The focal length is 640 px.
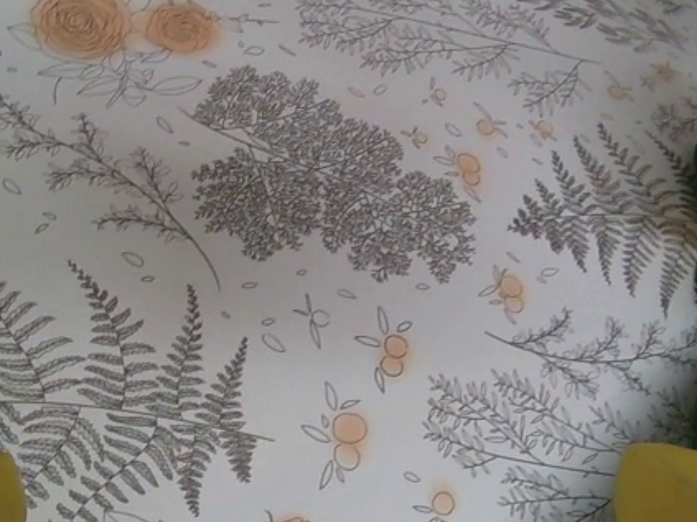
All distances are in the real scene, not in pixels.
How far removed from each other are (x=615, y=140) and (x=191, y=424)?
249 mm

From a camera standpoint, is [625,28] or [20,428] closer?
[20,428]

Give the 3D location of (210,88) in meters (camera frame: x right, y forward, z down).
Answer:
(-0.059, 0.267, -0.073)

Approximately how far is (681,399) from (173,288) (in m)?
0.218

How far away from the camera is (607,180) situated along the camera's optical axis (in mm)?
319

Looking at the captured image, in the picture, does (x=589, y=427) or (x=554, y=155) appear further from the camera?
(x=554, y=155)

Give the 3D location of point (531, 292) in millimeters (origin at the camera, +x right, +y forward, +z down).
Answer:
(78, 281, 13)

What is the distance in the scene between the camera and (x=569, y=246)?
0.296m

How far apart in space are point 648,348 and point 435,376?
0.342 feet

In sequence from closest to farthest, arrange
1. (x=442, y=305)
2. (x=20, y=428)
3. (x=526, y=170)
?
(x=20, y=428) < (x=442, y=305) < (x=526, y=170)

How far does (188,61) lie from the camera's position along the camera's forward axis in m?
0.269

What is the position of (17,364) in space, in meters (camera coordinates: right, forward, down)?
(-0.109, 0.205, 0.034)

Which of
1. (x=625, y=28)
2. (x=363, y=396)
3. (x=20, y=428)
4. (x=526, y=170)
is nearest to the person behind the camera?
(x=20, y=428)

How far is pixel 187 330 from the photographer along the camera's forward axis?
0.746ft

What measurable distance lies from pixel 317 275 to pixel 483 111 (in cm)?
12.4

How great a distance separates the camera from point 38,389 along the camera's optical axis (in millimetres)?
205

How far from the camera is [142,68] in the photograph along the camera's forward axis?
0.261 meters

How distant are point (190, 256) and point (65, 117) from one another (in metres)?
0.075

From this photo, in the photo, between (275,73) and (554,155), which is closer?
(275,73)

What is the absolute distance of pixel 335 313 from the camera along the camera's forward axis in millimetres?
248

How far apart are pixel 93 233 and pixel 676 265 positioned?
26.2 cm

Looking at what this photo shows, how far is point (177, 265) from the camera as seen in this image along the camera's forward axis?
0.235 metres

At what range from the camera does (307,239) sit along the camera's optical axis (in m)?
0.256
